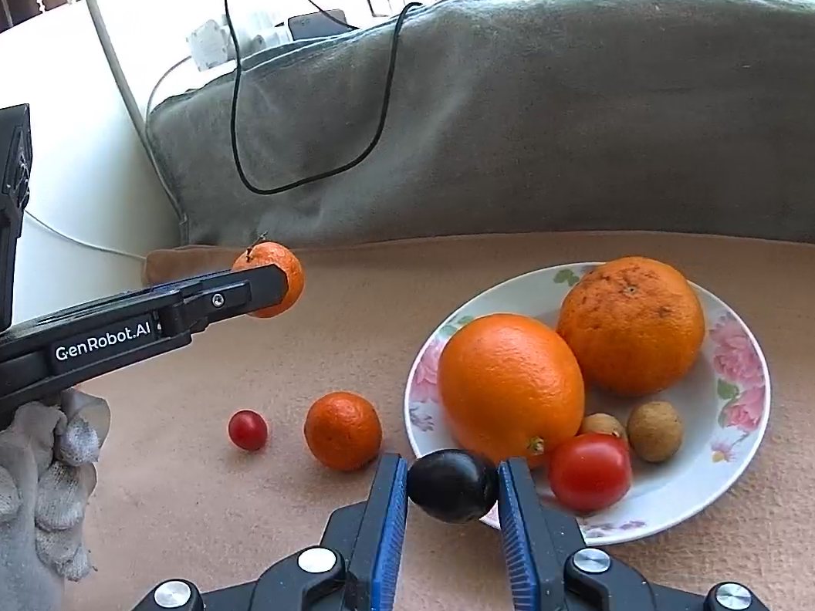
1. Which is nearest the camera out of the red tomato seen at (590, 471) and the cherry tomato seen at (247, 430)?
red tomato
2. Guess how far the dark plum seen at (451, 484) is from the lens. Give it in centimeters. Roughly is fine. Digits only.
12
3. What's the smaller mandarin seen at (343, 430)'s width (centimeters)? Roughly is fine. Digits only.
4
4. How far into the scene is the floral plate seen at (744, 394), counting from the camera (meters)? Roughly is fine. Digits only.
0.19
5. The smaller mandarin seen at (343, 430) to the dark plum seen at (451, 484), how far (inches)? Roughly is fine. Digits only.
5
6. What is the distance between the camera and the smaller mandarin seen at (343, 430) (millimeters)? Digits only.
231
